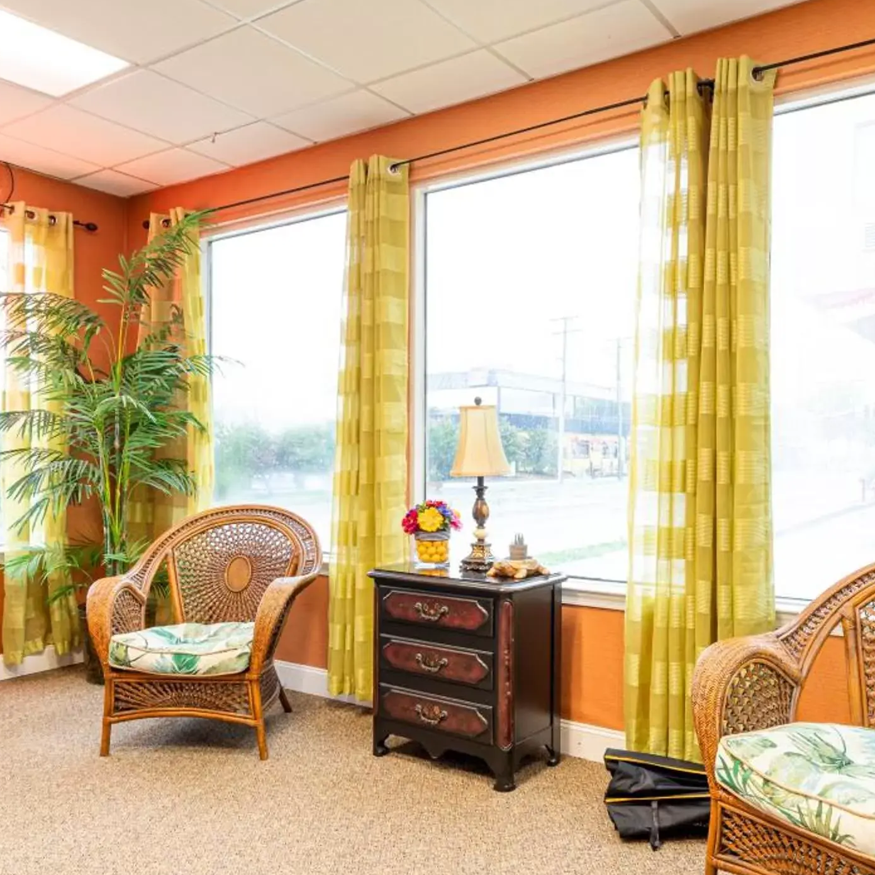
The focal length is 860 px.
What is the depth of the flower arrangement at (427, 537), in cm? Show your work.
Opposite edges: (431, 499), (431, 567)
Physical span ≈ 27.9 cm
Span in pixels = 567 − 499 = 68 px
Depth = focal length × physical span / span in pixels = 860 × 27.9 / 68 = 352.9 cm
